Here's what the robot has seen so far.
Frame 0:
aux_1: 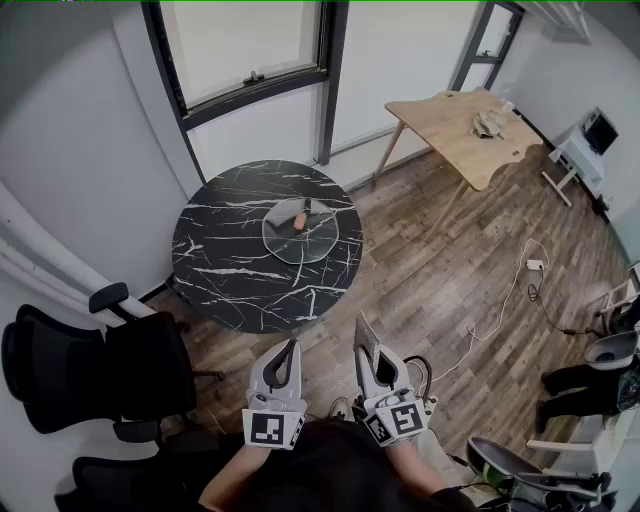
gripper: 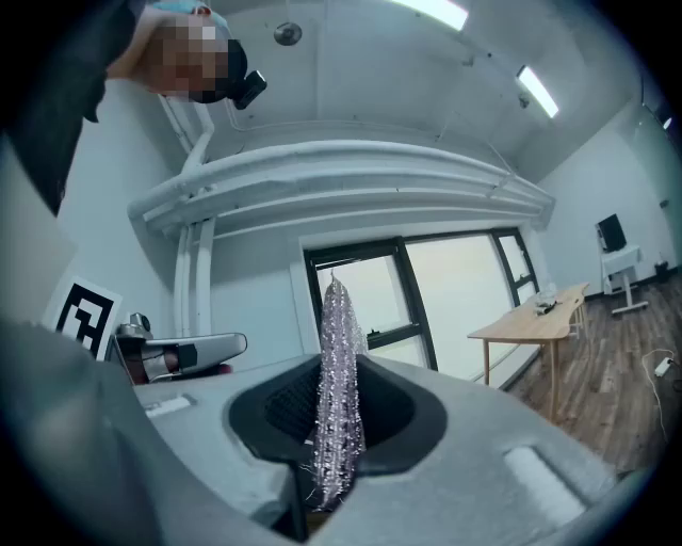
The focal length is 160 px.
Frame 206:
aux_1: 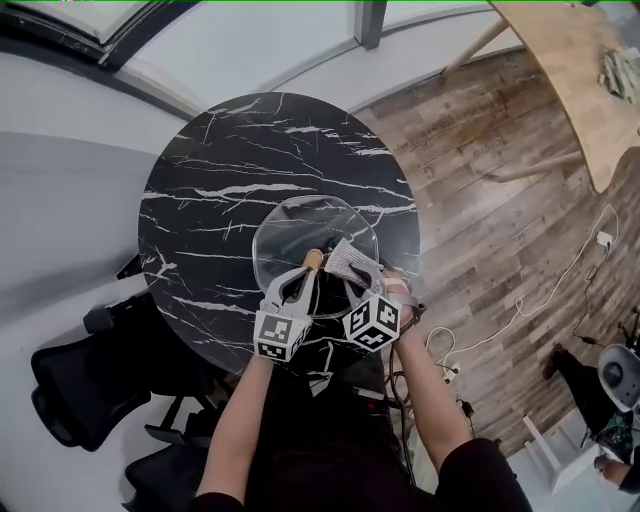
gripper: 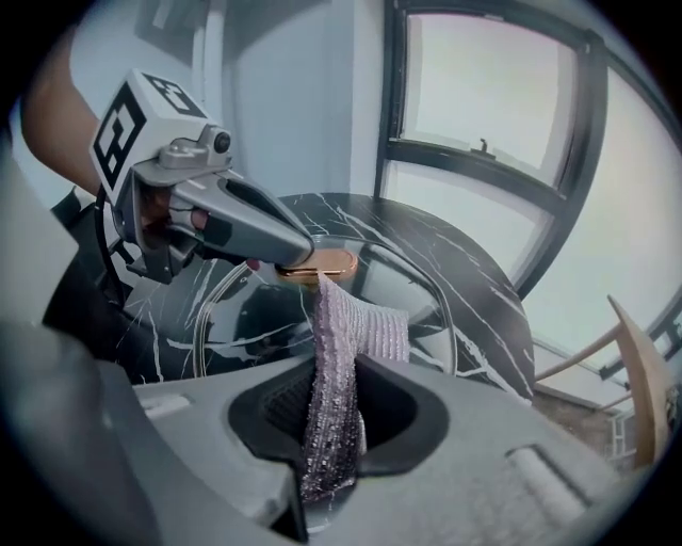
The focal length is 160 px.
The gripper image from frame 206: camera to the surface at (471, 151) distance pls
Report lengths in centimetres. 48.4
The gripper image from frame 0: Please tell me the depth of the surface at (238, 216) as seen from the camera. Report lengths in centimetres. 105.6
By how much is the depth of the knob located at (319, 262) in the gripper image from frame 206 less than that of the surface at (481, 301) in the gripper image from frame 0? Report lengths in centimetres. 138.2
